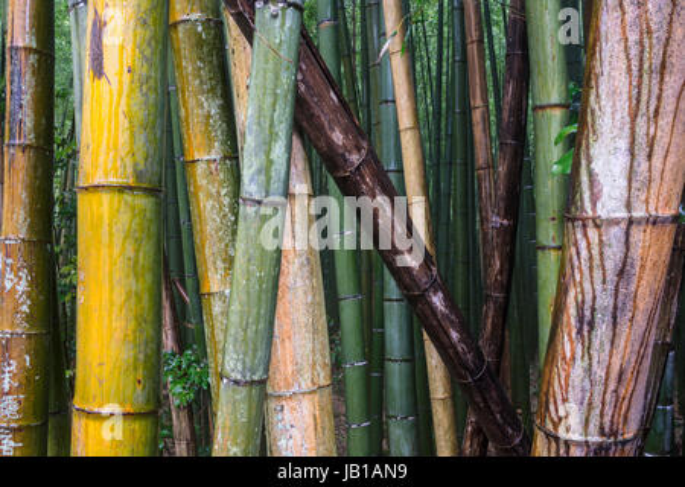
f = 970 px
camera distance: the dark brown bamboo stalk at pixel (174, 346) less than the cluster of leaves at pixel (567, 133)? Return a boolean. False
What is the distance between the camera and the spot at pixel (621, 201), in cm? 108.2
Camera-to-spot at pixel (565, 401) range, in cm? 112.1
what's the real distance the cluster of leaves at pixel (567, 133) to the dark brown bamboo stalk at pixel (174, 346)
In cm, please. 133.4
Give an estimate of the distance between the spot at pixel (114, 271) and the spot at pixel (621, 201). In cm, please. 59.3
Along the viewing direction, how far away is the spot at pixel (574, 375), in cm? 111.2
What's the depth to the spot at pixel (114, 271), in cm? 115.4
